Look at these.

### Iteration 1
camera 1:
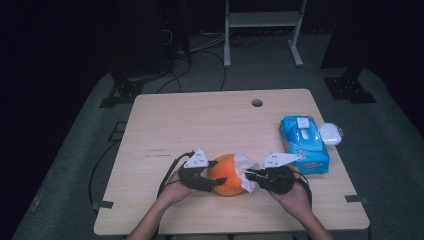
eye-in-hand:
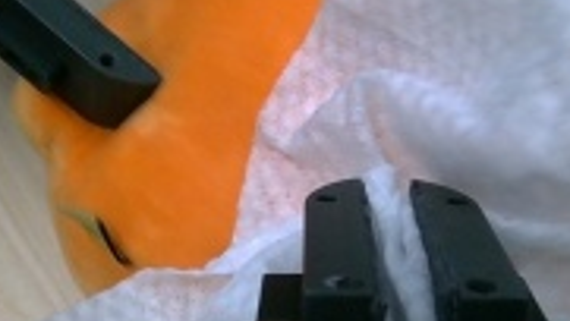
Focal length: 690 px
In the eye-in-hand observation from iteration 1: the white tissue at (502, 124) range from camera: 10.3 centimetres
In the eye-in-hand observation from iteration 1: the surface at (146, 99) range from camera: 13.8 centimetres

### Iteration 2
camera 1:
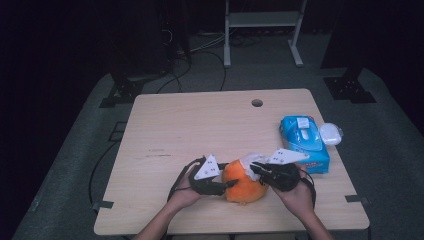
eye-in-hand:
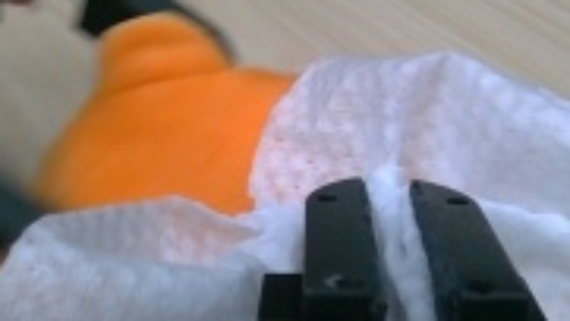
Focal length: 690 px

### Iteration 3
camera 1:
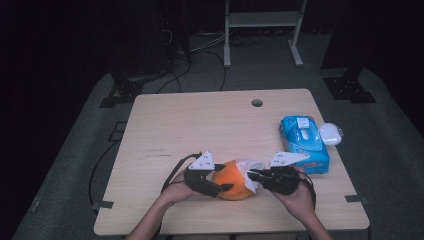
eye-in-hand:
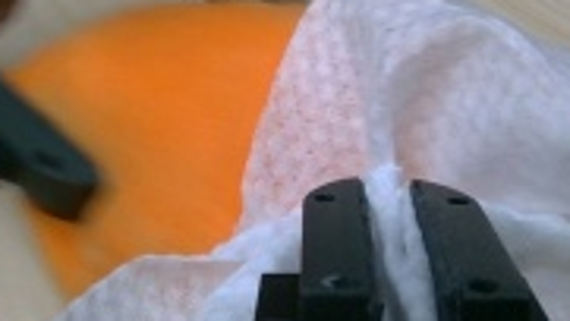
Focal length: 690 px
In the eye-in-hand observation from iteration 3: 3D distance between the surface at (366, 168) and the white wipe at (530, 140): 3.0 centimetres
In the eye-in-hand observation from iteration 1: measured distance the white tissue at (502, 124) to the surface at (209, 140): 4.9 centimetres
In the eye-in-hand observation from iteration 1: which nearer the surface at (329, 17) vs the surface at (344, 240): the surface at (344, 240)
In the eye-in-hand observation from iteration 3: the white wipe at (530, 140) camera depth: 12.1 centimetres
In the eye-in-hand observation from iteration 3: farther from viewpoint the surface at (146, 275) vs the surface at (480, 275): the surface at (146, 275)
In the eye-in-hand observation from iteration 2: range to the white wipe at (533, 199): 11.8 centimetres
